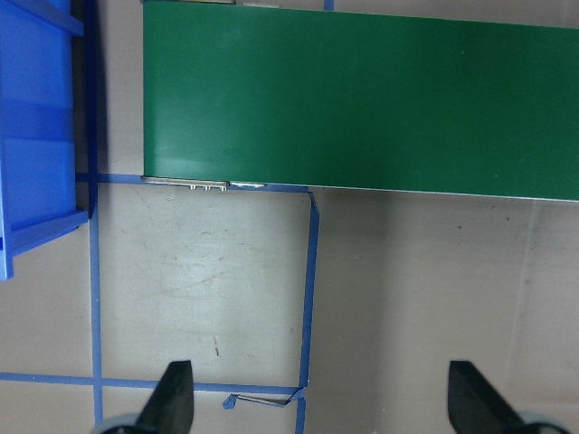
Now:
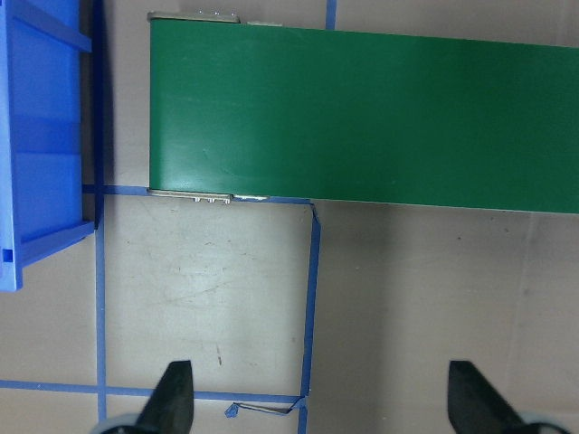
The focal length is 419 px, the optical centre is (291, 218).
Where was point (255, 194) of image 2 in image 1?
[252, 181]
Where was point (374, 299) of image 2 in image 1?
[374, 289]
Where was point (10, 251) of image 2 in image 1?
[1, 239]
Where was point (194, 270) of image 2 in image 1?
[191, 260]
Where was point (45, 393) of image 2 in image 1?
[40, 385]
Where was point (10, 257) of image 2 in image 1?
[1, 245]
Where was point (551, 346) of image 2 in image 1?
[552, 336]
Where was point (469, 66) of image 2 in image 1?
[471, 49]
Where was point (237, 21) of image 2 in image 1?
[232, 2]
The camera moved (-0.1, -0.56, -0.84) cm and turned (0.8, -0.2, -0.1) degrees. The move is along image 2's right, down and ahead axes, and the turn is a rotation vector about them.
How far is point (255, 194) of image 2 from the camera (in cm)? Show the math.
Match in image 1: (252, 181)
Lens distortion: small
With the camera's turn undone = (252, 181) rotated by (-0.8, 0.2, 0.1) degrees = (254, 187)
Disparity in y = 187 - 194 = -7 px, too small to triangulate
Estimated depth ≈ 39.2 cm
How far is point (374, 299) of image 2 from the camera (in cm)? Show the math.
Match in image 1: (374, 289)
Lens distortion: small
With the camera's turn undone = (374, 289) rotated by (-0.8, 0.2, 0.1) degrees = (376, 295)
Disparity in y = 295 - 299 = -4 px, too small to triangulate
Estimated depth ≈ 48.2 cm
